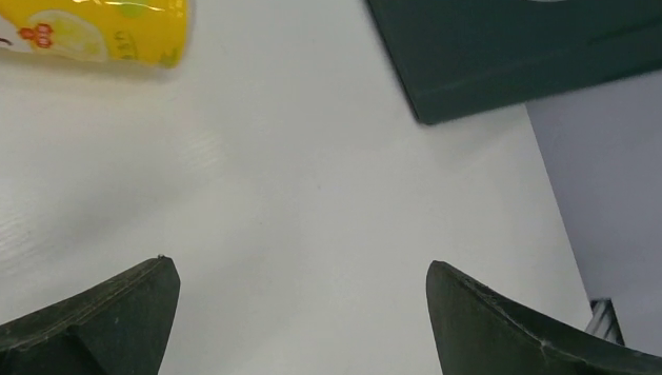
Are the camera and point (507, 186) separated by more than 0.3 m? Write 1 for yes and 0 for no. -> 1
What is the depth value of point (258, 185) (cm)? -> 36 cm
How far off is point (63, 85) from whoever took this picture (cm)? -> 28 cm
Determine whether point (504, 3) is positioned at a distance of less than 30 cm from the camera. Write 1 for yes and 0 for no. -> 0
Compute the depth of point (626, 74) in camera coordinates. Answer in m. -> 0.33 m
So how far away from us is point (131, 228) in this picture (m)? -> 0.29 m
